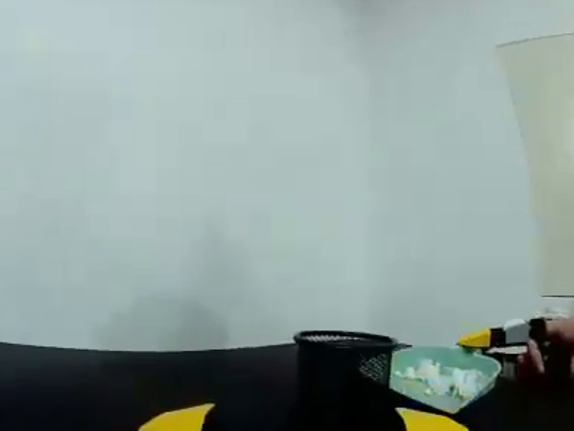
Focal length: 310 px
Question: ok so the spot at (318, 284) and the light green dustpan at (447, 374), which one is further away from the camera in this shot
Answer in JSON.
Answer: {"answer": "spot at (318, 284)"}

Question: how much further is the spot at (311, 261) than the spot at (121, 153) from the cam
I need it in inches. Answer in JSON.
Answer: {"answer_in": 10.3}

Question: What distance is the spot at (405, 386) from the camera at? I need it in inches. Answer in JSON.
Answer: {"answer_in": 10.6}

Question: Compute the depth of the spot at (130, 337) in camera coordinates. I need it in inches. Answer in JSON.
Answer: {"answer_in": 18.8}

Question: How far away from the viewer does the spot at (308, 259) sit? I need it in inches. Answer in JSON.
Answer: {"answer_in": 30.5}

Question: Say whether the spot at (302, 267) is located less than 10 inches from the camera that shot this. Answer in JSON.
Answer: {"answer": false}

